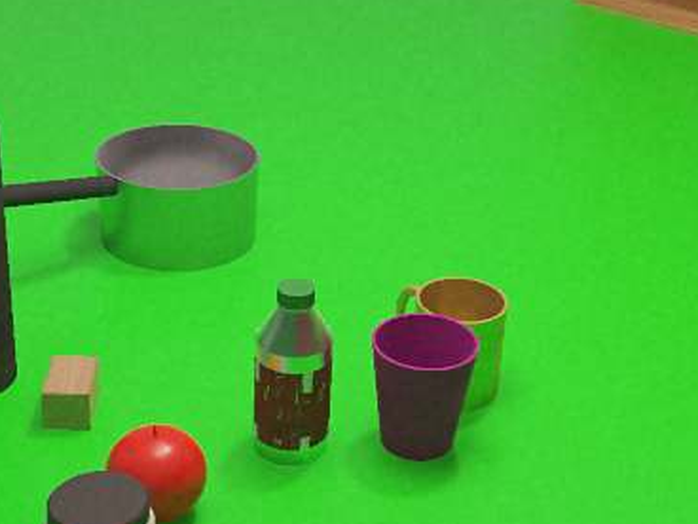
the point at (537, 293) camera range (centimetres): 136
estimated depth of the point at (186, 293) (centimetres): 133
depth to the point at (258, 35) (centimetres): 204
